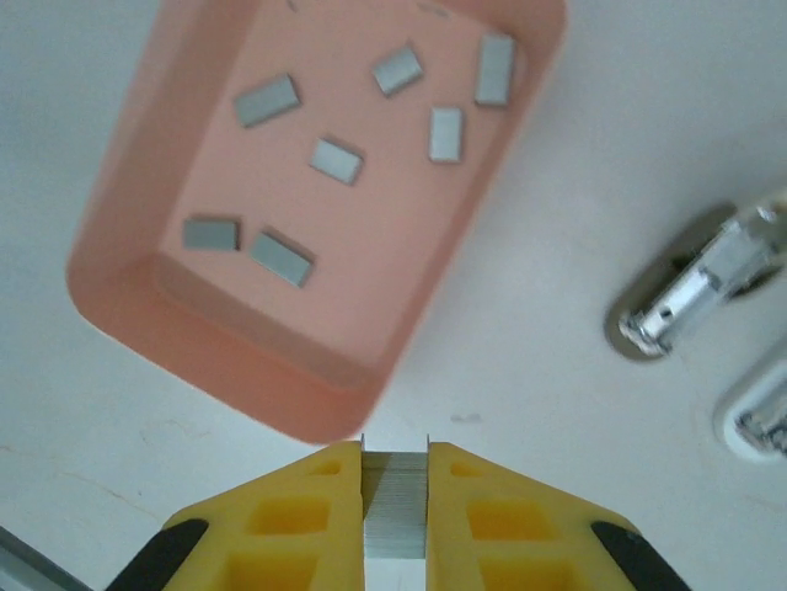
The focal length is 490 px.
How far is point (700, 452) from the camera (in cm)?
19.8
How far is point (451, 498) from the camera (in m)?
0.070
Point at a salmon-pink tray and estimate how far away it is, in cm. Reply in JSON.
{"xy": [278, 382], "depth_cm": 21.0}
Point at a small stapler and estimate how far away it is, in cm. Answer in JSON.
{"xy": [689, 289], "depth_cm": 17.5}
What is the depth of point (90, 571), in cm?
24.7
